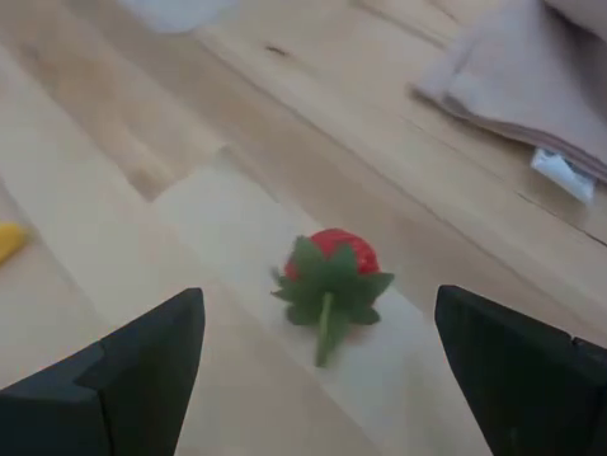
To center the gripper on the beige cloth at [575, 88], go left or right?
Right, as far as I can tell.
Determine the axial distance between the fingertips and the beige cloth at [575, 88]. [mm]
About 82 mm along the axis.
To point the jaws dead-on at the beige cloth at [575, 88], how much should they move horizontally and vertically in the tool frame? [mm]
Move the gripper 109 mm to the right and 52 mm up.
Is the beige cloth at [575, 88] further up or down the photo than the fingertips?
In the photo, the beige cloth at [575, 88] appears further up.
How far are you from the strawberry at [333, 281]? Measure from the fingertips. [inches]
My estimate: 0.8 in.
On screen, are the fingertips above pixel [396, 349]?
Yes.
